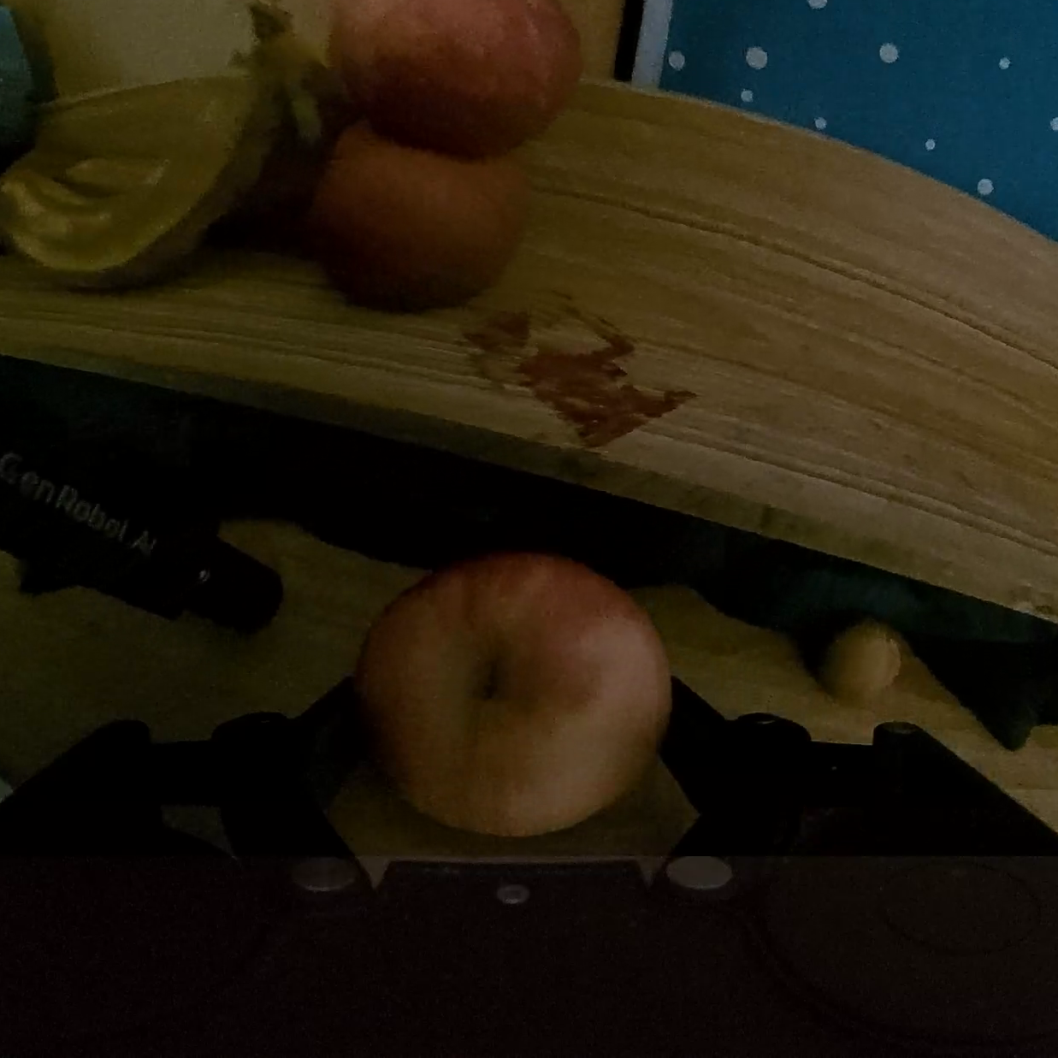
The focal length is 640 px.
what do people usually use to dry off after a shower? A towel
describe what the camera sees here A dim wrist-camera view of a black gripper around a round fruit, with more fruit on a wooden surface and a blue area with white dots behind.
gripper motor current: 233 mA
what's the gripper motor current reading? The gripper motor current is 233 mA.
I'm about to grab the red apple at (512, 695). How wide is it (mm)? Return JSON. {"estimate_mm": 56}
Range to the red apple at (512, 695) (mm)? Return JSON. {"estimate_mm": 106}
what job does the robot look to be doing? Picking up or placing fruit
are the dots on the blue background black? No, they're white
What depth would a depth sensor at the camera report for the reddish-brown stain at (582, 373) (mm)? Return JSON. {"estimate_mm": 173}
